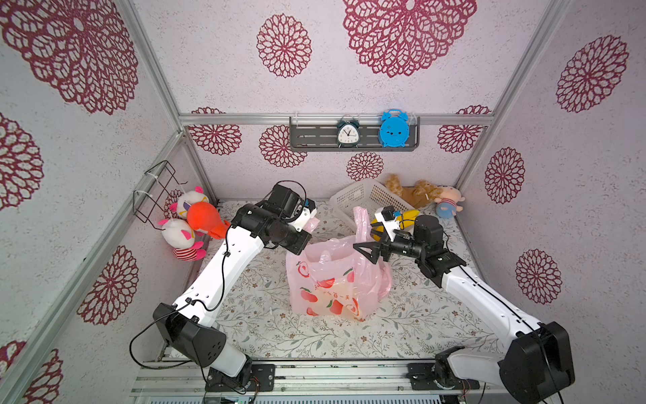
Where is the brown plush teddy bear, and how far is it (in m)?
(424, 192), 1.093 m
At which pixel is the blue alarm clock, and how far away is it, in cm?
(394, 128), 91.5 cm
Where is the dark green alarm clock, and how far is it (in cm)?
(348, 134), 91.8 cm
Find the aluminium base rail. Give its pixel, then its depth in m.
(163, 381), 0.762 m
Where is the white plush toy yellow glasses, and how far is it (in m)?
(189, 198), 0.972 m
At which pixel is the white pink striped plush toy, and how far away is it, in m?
(177, 233), 0.839 m
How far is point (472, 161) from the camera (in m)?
1.078
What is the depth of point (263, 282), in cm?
96.1
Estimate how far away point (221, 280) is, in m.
0.440
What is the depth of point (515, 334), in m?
0.428
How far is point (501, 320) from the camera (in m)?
0.454
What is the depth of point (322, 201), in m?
1.239
